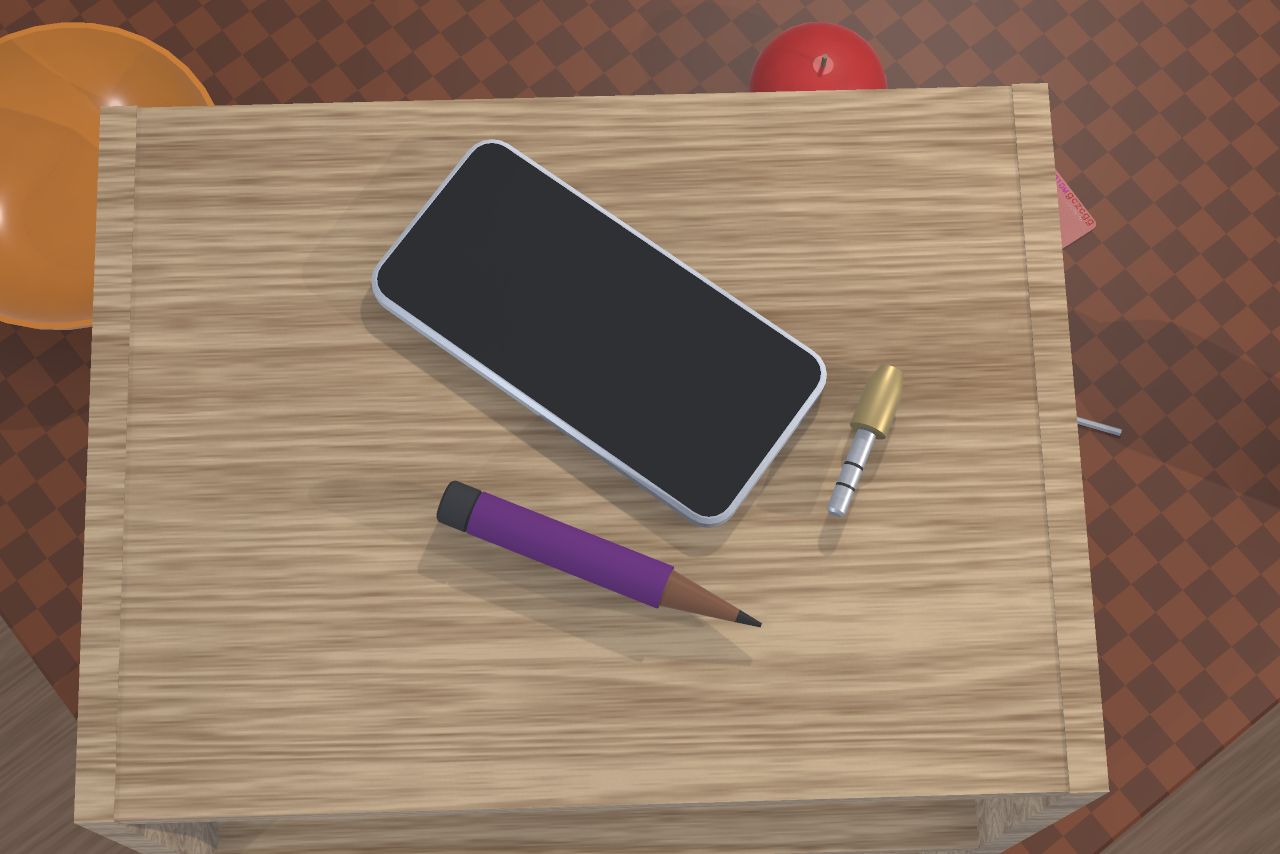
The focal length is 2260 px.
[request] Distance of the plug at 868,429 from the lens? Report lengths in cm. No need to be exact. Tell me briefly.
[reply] Depth: 73 centimetres.
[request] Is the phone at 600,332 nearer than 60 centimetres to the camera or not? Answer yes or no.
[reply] no
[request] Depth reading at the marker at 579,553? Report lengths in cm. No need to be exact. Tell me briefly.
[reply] Somewhere near 71 centimetres.
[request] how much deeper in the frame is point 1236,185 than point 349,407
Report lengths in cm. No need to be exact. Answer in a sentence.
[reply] Point 1236,185 is farther by 44 centimetres.
